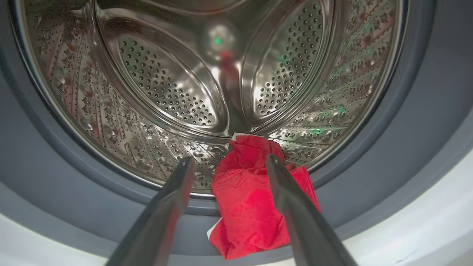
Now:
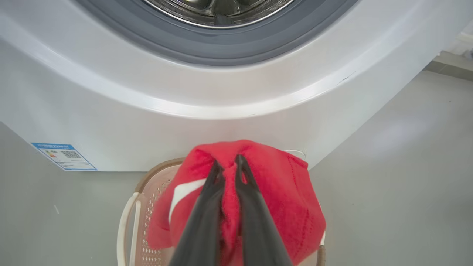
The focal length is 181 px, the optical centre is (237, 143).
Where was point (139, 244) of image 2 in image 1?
out of view
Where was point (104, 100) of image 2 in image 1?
out of view
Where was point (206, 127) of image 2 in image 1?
out of view
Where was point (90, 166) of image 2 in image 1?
out of view
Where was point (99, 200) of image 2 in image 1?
out of view
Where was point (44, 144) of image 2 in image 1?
out of view
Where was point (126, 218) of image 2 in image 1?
out of view
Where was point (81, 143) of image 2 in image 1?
out of view
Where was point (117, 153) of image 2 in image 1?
out of view
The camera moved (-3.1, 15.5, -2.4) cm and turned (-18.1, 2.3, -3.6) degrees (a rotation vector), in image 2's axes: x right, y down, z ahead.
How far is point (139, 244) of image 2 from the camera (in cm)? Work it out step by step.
Match in image 1: out of view, so can't triangulate
Estimated depth ≈ 27.1 cm
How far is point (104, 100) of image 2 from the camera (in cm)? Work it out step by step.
Match in image 1: out of view, so can't triangulate
Estimated depth ≈ 23.9 cm
